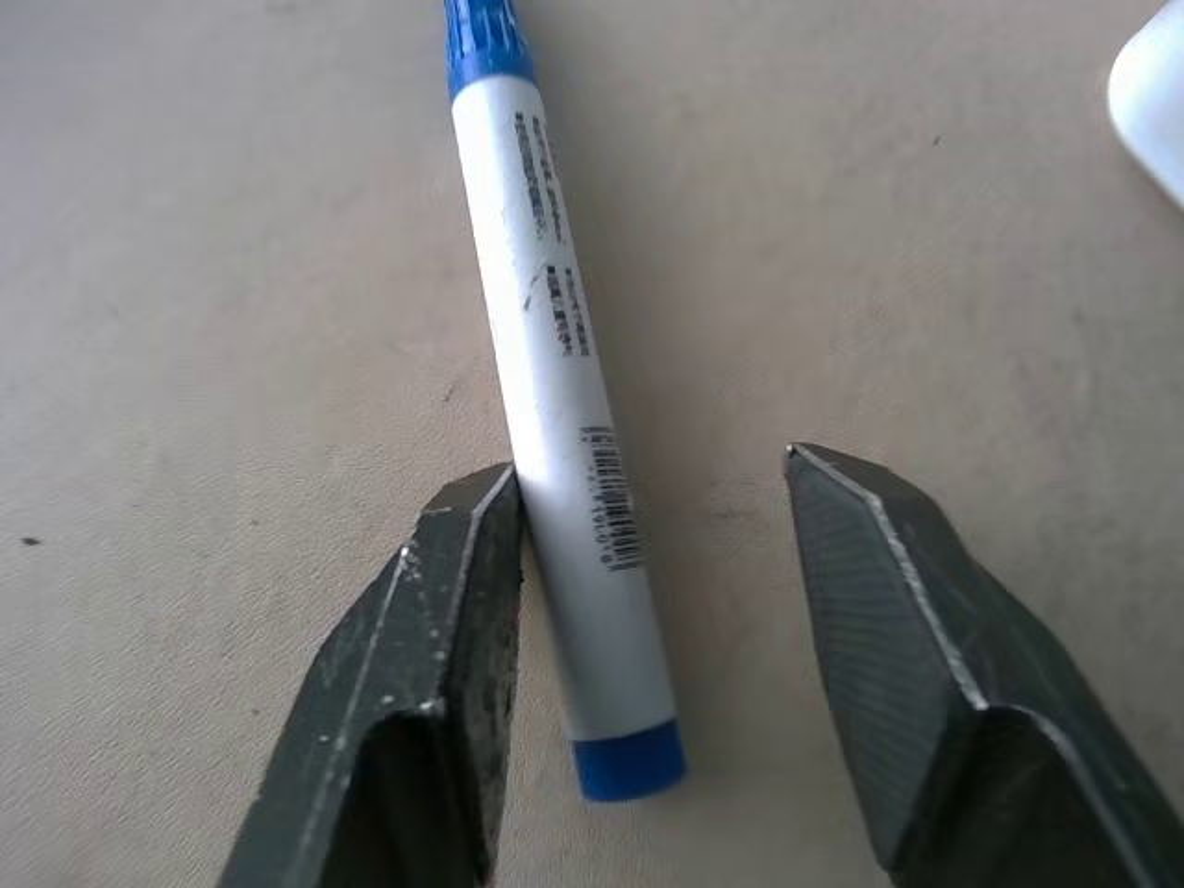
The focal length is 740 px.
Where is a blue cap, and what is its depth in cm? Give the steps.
Location: (487, 45)
Opposite edges: (447, 49), (525, 46)
Span in pixels = √((525 - 447)² + (49 - 46)²) = 78 px
Actual span ≈ 1.3 cm
Distance from the camera = focal length · actual span / span in pixels = 740 · 1.3 / 78 = 12.3 cm
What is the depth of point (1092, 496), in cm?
10.3
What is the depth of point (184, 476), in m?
0.108
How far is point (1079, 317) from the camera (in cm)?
11.3
